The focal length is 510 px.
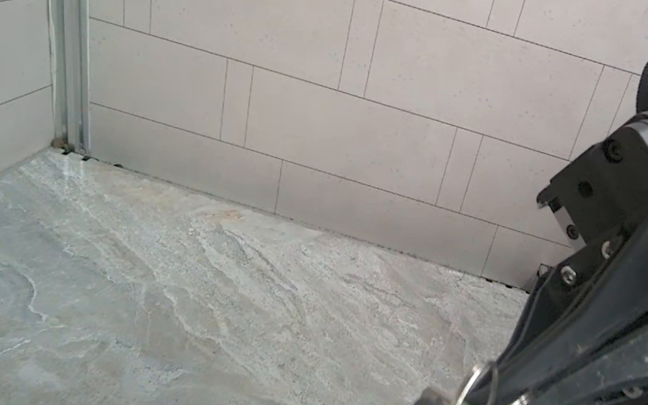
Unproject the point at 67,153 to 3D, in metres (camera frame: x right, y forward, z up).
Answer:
(-0.358, 0.823, 0.075)

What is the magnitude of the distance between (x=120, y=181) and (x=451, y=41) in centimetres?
47.8

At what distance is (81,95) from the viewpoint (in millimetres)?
812

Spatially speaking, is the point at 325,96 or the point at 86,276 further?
the point at 325,96

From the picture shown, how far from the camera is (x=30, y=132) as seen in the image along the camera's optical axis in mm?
786

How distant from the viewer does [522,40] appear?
0.604 metres

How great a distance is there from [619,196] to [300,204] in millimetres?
660

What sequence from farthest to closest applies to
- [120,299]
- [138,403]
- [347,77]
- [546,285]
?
[347,77] > [120,299] > [138,403] > [546,285]

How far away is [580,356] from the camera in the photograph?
0.415 feet

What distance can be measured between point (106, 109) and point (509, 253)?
0.637 meters

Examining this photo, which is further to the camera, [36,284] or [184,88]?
[184,88]

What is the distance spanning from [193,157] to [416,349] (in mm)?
440

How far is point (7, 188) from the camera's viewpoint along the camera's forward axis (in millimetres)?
718

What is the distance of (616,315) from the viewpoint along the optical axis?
5.06 inches

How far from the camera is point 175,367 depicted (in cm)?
53.7

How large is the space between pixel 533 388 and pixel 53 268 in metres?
0.593

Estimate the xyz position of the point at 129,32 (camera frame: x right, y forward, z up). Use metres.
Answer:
(-0.264, 0.759, 0.228)

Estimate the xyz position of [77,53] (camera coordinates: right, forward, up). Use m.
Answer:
(-0.335, 0.778, 0.202)

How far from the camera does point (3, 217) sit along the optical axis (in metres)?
0.673

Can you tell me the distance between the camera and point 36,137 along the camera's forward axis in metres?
0.799

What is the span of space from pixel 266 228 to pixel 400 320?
0.220m

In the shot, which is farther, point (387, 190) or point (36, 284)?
point (387, 190)

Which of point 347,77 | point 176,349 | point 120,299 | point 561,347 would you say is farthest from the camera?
point 347,77
